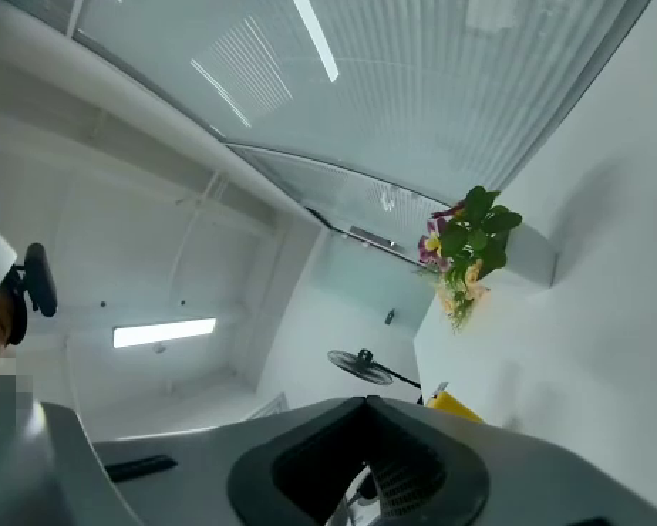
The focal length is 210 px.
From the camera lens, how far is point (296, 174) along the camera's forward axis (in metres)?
1.460

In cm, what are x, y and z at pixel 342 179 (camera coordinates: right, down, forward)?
(6.5, -45.2, 115.2)

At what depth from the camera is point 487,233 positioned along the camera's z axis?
0.561 feet

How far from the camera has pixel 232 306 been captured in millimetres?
3484

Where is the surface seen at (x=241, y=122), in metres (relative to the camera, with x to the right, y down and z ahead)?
(-0.445, -0.692, 0.985)

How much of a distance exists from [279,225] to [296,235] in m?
0.388

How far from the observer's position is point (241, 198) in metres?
3.022

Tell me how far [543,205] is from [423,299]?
2.589m

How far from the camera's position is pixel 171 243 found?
232.5 centimetres

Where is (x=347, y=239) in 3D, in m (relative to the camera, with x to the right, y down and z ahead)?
(0.268, -0.337, 3.078)

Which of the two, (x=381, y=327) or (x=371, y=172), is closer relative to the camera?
(x=371, y=172)

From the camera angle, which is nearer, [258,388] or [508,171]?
[508,171]

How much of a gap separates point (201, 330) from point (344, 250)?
2097 mm

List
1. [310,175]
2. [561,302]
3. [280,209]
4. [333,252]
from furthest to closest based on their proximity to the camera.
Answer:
[280,209] > [333,252] > [310,175] > [561,302]

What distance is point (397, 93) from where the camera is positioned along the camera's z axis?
1.430 feet

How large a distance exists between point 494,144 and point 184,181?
2808 millimetres

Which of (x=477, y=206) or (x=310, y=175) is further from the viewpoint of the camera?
(x=310, y=175)

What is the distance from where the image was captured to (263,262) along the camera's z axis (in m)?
3.604

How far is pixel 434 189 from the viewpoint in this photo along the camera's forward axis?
763 millimetres

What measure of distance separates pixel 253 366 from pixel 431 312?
136.37 inches

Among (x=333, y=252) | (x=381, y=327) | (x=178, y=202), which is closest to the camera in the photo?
(x=178, y=202)

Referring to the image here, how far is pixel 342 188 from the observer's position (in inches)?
51.12

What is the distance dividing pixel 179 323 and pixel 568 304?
2.691 m
